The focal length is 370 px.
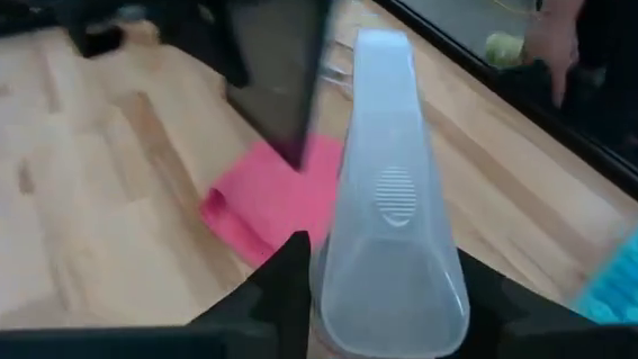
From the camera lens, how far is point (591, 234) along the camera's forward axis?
356 mm

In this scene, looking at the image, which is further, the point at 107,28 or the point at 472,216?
the point at 472,216

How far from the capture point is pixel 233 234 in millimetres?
329

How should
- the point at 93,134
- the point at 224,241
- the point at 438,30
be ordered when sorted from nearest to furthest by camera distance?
the point at 224,241 < the point at 93,134 < the point at 438,30

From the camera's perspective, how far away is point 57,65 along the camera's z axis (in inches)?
19.05

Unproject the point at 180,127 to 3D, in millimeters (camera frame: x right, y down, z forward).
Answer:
(-158, -59, 426)

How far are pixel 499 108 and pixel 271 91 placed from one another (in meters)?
0.342

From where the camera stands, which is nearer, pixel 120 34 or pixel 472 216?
pixel 120 34

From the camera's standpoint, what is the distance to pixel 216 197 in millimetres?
343

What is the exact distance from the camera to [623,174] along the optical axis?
1.291 feet

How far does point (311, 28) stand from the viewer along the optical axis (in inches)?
8.13

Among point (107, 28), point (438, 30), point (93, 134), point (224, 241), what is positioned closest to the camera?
point (107, 28)

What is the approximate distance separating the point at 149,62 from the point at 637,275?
0.591 m

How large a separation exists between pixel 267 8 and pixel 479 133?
31.8 cm

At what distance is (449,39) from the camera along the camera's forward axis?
54.8 centimetres

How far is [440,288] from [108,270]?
32.3cm

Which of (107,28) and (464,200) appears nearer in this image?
(107,28)

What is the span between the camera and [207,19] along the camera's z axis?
28.4 cm

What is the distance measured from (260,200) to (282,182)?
0.031m

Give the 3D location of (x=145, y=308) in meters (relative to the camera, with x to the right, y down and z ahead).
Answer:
(-0.139, 0.104, 0.295)

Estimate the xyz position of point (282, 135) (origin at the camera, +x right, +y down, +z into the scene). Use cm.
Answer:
(-2.8, -3.4, 28.8)

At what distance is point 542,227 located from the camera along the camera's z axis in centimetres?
35.9

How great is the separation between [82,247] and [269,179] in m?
0.173
